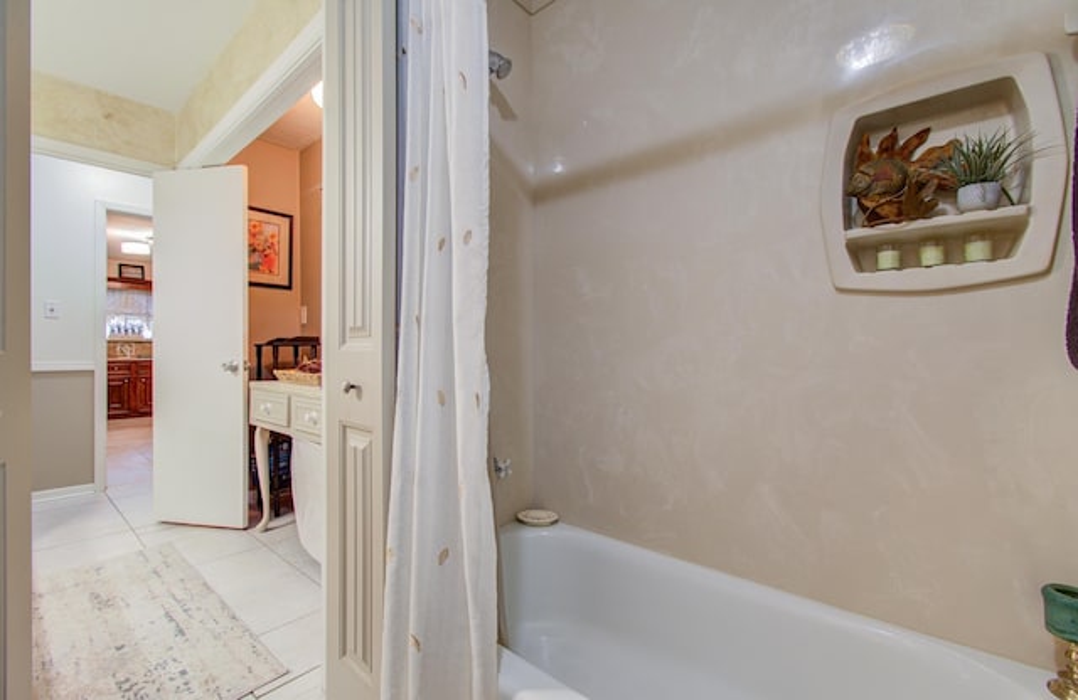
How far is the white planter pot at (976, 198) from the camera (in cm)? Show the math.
Opposite edges: (956, 199), (1002, 195)
Real size ≈ 10.0 cm
Size in the image = sqrt((1002 - 956)^2 + (199 - 195)^2) = 46 px
Focal length ≈ 440 px
Depth = focal length * real size / size in the image = 440 * 10.0 / 46 = 95.7 cm
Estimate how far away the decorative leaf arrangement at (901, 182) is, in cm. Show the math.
Opposite edges: (846, 182), (954, 182)
Real size ≈ 26.1 cm
Size in the image = 954 - 846 = 108 px
Depth = focal length * real size / size in the image = 440 * 26.1 / 108 = 106.3 cm
